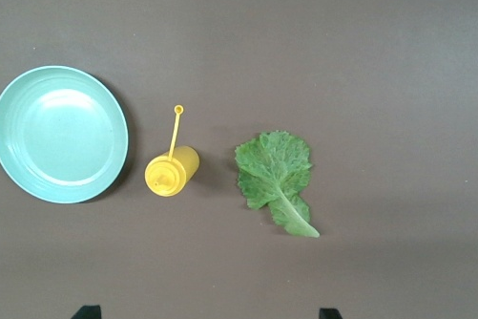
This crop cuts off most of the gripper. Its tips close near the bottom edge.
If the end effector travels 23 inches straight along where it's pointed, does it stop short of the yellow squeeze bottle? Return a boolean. false
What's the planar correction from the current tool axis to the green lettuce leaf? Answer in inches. right 2.5 inches, up 1.8 inches
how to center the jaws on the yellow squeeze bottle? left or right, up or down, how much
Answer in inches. left 2.4 inches, up 1.7 inches
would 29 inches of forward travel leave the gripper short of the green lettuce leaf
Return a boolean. false
